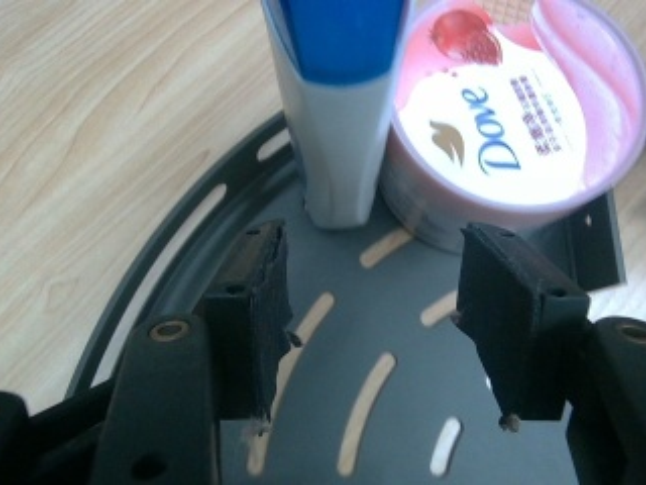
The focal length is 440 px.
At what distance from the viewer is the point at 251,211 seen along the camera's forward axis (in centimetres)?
22.4

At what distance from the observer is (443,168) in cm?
15.1

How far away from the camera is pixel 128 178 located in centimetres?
23.4

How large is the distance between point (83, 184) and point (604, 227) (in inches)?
9.92

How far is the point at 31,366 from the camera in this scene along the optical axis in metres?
0.212

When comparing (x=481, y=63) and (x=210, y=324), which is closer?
(x=210, y=324)

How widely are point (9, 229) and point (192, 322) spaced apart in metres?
0.211

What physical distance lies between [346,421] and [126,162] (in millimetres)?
174

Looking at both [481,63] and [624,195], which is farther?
[624,195]

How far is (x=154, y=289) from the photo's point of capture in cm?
20.7

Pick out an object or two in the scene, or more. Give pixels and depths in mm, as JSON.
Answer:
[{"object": "pink Dove tub", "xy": [513, 112], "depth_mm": 154}, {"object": "blue cap", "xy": [340, 37], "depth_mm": 84}, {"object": "dark slotted corner rack", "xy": [382, 334], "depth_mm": 207}]

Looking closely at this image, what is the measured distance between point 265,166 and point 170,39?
0.104 metres

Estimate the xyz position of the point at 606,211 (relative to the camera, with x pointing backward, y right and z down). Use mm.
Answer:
(-178, 118, -13)

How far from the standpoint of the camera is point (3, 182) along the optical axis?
9.33 inches

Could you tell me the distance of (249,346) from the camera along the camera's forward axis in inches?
3.04

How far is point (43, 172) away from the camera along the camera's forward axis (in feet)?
0.779

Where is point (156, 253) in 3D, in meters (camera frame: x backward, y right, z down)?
(-0.190, -0.071, 0.005)

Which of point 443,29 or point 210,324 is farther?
point 443,29
